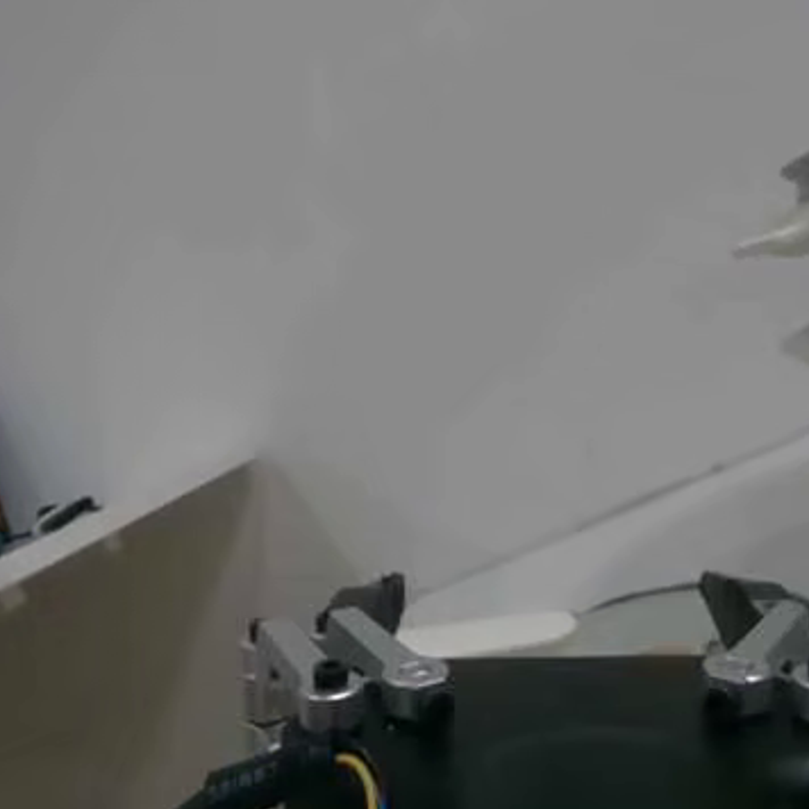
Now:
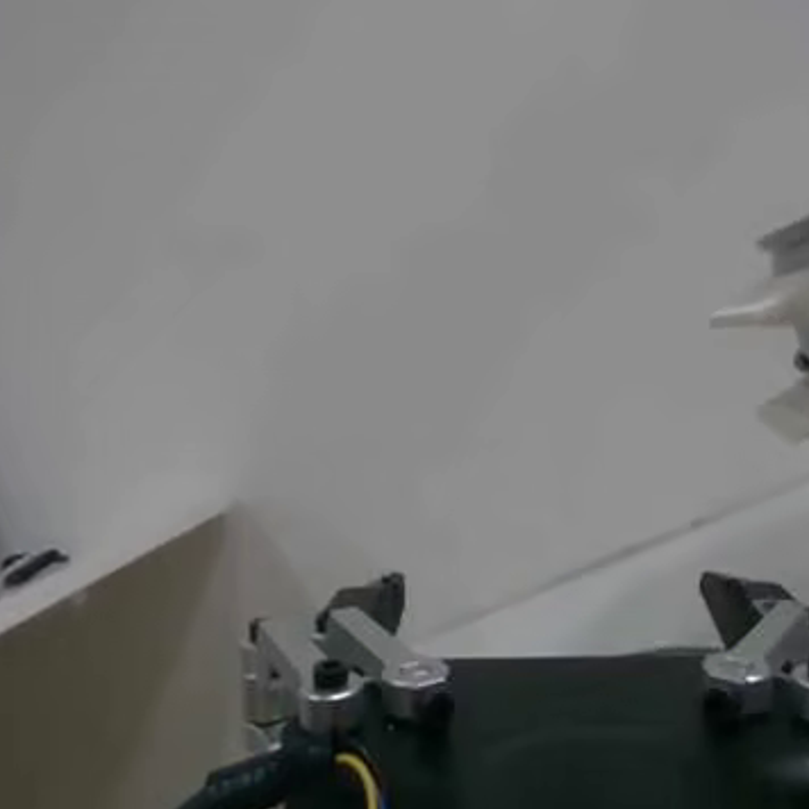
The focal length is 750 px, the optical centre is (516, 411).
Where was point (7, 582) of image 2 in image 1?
[44, 529]
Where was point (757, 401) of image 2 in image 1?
[781, 334]
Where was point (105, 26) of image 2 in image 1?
out of view
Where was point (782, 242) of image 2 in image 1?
[807, 168]
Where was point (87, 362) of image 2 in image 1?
[112, 315]
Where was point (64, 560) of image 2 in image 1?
[97, 508]
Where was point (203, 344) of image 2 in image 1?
[225, 295]
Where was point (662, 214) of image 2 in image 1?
[682, 156]
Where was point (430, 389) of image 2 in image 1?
[451, 337]
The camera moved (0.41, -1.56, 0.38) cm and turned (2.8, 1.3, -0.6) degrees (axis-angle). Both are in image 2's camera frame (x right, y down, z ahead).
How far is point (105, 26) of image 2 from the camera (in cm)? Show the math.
Match in image 1: out of view, so can't triangulate
Depth by eye ≈ 67.8 cm
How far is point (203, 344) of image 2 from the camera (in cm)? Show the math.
Match in image 1: (225, 295)
Lens distortion: small
With the camera's turn undone = (225, 295) rotated by (-2.8, -1.3, 0.6) degrees = (208, 328)
Parallax in y = 328 − 344 = -16 px
Pixels from centre = 328 − 411 = -83 px
Depth = (focal length × move down − pixels from centre × move ahead) / parallax = (750 × (-1.56) − (-83) × 0.38) / (-16) = (-1170 − (-31.54)) / (-16) = -1138.46 / (-16) = 71.2 cm
